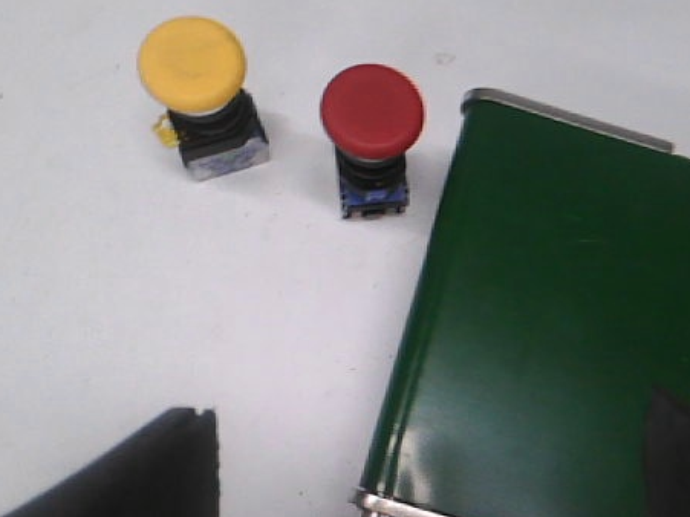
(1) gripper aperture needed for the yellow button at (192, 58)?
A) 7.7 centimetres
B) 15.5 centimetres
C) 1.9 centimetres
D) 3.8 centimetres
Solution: D)
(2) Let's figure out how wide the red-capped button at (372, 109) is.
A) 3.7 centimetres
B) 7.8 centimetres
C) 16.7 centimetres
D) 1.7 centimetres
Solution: A)
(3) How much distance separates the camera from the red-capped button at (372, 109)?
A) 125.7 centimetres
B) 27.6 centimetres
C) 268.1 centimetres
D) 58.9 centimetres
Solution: B)
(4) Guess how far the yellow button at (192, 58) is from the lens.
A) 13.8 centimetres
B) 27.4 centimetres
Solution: B)
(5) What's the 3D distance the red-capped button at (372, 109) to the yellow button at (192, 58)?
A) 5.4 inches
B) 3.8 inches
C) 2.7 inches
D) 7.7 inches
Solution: C)
